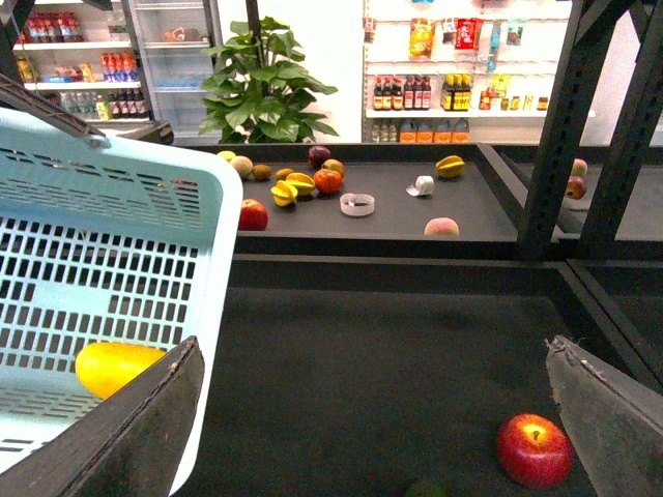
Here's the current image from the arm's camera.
- Distance of pixel <236, 196> from the lens?
- Roughly 365 mm.
- Depth estimate for pixel <512, 235>, please.
- Roughly 1014 mm.
- Quick one: depth of pixel <148, 249>?
- Roughly 537 mm.
- Estimate the camera's range to pixel <501, 391>.
- Roughly 618 mm.
